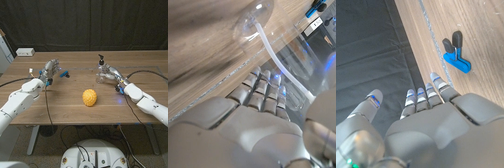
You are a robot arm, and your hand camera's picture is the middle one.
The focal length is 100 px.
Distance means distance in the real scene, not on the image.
direct distance the spot at [208, 32]–the spot at [214, 53]	3.6 centimeters
depth diff the spot at [213, 76] - the spot at [214, 53]	5.6 centimeters
depth at the spot at [225, 60]	17.1 centimeters
